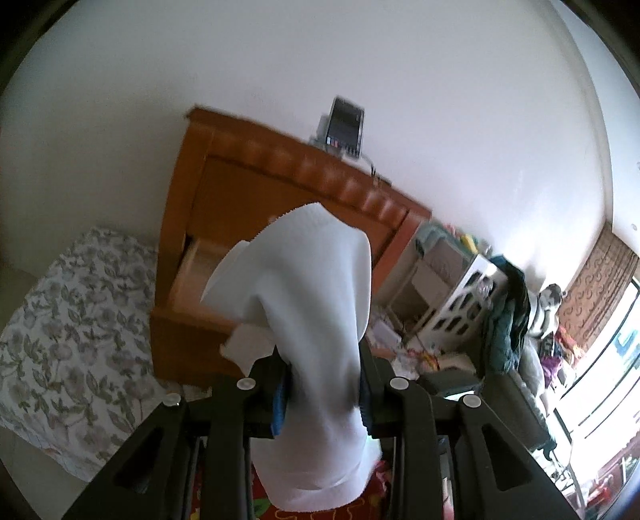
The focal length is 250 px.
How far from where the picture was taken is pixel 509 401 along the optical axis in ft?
2.17

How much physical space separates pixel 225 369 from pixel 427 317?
2.689 feet

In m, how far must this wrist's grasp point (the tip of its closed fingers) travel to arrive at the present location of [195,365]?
0.25

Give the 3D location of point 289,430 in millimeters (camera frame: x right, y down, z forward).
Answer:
(-14, 71, 96)

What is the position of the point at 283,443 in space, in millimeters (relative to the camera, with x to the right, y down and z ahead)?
(-17, 81, 97)

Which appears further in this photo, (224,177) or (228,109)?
(228,109)

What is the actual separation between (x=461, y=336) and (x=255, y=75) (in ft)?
4.25

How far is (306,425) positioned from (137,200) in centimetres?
85.6

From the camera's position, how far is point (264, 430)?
0.07 meters

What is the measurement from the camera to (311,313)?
9.4cm

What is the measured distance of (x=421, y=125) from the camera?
687 millimetres

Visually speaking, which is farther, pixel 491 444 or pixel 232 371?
pixel 232 371

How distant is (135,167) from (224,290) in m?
0.79

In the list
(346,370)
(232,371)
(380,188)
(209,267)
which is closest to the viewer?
(346,370)

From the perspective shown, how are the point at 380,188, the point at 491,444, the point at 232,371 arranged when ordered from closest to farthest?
the point at 491,444 < the point at 232,371 < the point at 380,188

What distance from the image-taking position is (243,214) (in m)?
0.39

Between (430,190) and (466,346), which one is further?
(466,346)

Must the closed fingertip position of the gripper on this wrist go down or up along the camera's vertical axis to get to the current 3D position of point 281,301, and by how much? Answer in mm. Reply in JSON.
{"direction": "up", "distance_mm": 25}

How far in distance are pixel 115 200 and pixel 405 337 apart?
1.21 metres

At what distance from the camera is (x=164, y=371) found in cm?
28.6

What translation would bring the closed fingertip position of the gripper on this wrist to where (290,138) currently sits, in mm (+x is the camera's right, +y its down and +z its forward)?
(-41, -233, 184)

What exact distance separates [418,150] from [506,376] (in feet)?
3.13

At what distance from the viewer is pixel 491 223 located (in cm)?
99.8

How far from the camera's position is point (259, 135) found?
0.30 metres

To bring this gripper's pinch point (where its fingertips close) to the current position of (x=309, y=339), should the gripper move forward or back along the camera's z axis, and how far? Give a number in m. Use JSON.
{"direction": "back", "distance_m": 0.038}

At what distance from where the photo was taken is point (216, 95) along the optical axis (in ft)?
1.71

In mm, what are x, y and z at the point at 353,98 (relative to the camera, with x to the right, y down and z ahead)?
(106, -544, 609)
